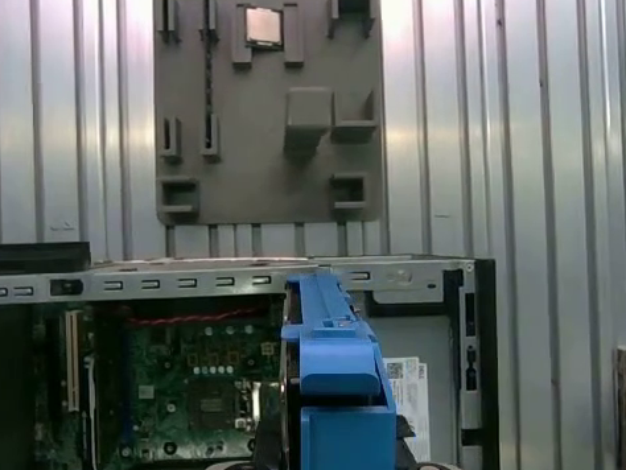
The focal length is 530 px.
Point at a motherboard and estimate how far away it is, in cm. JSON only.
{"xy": [145, 388], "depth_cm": 46.6}
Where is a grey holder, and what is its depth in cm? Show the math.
Location: (268, 73)
Endpoints: (155, 105), (380, 101)
Apparent span = sqrt((380 - 155)^2 + (105 - 101)^2) = 225 px
True span: about 20.3 cm
Distance = focal length * true span / apparent span = 530 * 20.3 / 225 = 47.8 cm
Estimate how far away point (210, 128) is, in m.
0.460
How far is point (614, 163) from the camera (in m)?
0.500
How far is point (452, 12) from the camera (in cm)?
49.7
